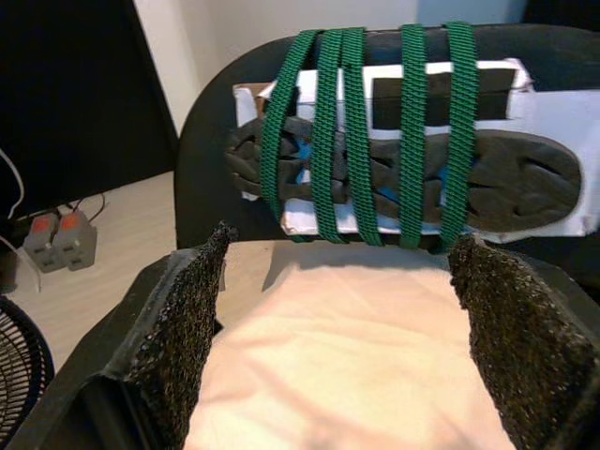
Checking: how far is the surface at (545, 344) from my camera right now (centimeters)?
Looks like 7 centimeters.

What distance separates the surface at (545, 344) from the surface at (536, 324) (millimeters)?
~4 millimeters

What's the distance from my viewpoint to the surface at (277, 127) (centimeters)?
29 centimeters, roughly.

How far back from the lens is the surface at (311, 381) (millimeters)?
Depth: 270 millimeters.

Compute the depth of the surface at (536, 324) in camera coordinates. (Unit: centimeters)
That's 7 centimeters.

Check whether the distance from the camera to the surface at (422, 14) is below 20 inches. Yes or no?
yes

